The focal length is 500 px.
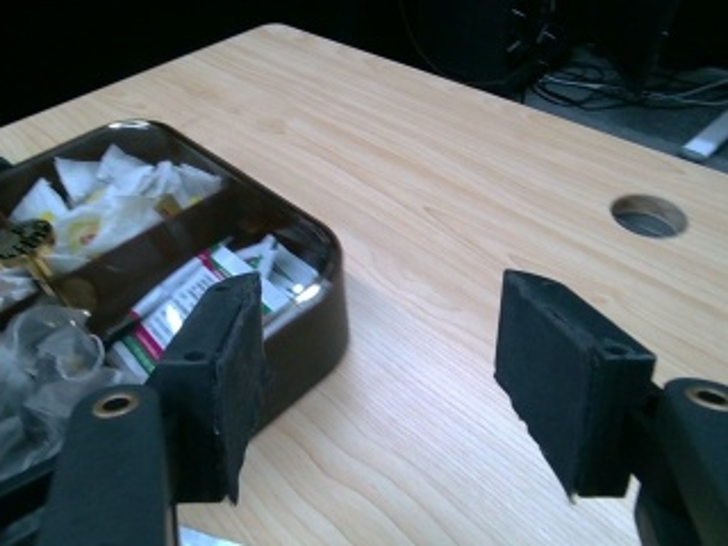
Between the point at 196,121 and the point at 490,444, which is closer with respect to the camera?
the point at 490,444

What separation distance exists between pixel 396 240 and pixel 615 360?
0.942 feet

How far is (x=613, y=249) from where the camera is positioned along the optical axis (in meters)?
0.338

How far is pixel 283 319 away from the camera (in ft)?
0.741

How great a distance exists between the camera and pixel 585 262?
1.085 ft

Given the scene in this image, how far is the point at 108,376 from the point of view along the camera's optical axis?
0.700 ft

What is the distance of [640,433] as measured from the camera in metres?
0.070

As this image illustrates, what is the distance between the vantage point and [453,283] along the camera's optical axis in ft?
1.058

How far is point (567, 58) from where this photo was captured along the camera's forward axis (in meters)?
1.971

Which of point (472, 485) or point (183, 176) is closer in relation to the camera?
point (472, 485)

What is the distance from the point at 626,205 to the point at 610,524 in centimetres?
23.8

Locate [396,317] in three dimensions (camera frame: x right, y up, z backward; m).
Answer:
(0.020, -0.027, -0.305)

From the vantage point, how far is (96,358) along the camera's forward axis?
22.6cm

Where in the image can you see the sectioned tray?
[315,331]

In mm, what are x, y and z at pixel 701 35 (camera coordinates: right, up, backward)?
(1165, 822, -1754)

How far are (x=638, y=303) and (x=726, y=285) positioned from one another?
59mm

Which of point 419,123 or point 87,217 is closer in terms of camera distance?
point 87,217

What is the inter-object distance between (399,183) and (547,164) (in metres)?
0.122
